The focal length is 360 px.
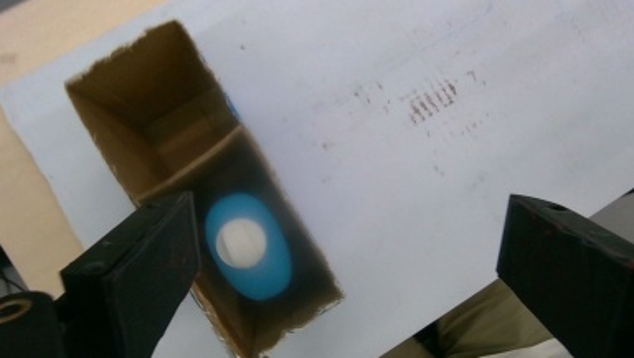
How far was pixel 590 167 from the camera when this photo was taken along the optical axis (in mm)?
512

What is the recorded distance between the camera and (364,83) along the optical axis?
480mm

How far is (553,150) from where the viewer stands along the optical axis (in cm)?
50.8

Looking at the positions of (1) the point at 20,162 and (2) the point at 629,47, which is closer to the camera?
(1) the point at 20,162

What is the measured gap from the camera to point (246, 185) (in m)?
0.419

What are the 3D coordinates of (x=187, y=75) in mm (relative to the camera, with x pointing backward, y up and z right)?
(-386, 112, -140)

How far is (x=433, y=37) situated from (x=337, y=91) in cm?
15.9

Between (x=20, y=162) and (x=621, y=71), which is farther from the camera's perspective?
(x=621, y=71)

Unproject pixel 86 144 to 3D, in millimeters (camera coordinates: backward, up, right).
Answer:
(-440, 43, -286)

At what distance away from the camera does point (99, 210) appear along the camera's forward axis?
1.396 feet

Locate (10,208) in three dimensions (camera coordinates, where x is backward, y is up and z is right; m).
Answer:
(-0.423, -0.036, -0.369)

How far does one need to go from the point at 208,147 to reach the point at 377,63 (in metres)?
0.248

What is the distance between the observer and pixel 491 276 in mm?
484

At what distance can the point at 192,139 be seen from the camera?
0.440 metres

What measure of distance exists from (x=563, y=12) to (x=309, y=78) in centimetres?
39.0

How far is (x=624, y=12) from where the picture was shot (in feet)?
1.768

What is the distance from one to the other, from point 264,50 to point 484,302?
0.542 m

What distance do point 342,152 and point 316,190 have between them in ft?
0.199

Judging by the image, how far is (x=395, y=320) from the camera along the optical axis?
0.462 metres

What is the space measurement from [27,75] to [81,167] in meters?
0.135
